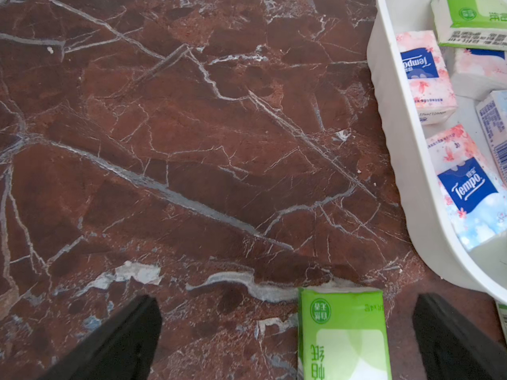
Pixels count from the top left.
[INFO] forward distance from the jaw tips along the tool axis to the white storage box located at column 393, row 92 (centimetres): 12.5
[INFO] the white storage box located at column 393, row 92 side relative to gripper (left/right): right
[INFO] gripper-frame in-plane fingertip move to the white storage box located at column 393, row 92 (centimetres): right: 7.6, up: 4.0
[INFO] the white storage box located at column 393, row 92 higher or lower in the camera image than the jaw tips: higher
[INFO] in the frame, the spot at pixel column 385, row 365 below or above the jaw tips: below
